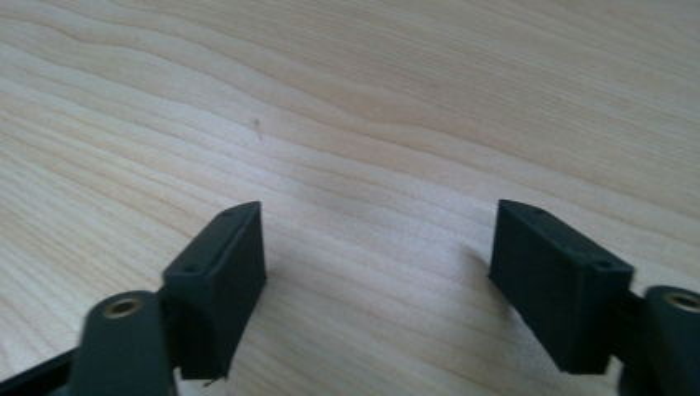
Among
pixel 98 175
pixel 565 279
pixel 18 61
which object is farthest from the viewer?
pixel 18 61

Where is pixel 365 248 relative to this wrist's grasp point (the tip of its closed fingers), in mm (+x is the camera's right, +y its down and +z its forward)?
(-4, 9, -3)

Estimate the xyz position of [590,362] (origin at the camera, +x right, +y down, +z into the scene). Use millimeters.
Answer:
(44, 30, 65)

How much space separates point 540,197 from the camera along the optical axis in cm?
11.8

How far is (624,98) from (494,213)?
8.0 cm

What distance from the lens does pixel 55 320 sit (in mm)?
98

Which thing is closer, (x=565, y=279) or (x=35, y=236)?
(x=565, y=279)

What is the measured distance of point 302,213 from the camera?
0.115m

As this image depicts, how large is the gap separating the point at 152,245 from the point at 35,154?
0.199ft

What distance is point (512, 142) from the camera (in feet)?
0.421

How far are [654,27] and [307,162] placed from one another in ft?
0.554

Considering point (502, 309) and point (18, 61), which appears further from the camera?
point (18, 61)

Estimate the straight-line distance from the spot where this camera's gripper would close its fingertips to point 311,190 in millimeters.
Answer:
24

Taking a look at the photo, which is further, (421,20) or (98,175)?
(421,20)

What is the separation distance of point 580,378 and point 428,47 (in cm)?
13.0

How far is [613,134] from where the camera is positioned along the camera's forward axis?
13.1 centimetres

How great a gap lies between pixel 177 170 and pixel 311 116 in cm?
5.1

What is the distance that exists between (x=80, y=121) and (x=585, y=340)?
0.168m

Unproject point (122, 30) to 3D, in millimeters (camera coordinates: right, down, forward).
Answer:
(-101, -75, 159)

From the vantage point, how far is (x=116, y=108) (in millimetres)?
136

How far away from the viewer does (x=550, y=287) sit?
0.069 meters

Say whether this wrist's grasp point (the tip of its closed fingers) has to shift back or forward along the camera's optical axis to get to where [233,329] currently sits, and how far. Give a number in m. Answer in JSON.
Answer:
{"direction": "back", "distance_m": 0.042}

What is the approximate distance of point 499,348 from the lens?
0.312ft

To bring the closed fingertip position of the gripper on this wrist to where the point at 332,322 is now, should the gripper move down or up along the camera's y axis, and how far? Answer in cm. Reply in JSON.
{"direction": "down", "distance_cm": 2.8}

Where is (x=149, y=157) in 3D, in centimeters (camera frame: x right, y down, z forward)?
(-7.0, -1.4, 12.5)

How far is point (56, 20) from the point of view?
16.3 cm

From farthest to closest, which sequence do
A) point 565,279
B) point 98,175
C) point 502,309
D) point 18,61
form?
point 18,61, point 98,175, point 502,309, point 565,279
